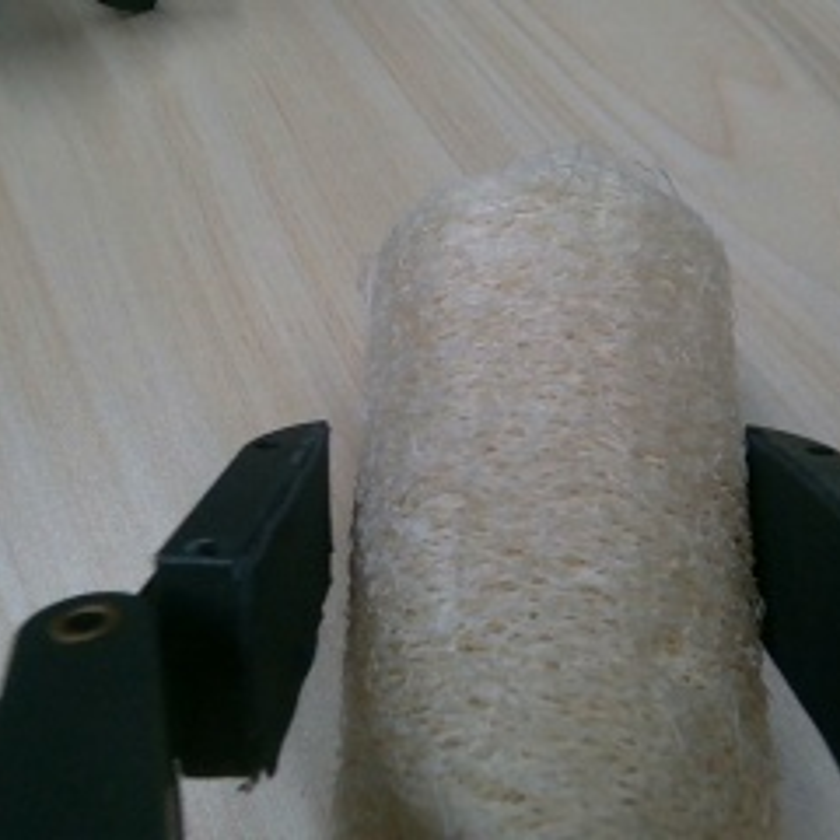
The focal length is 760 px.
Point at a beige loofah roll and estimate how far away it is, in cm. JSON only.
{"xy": [558, 708], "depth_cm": 6.0}
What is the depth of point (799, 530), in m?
0.08
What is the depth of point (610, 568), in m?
0.06
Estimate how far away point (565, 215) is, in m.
0.09
